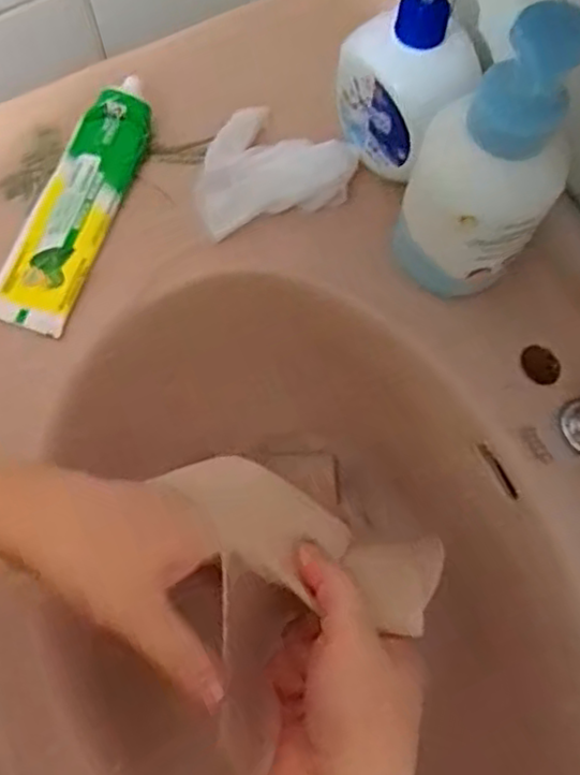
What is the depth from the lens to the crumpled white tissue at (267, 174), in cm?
52.5
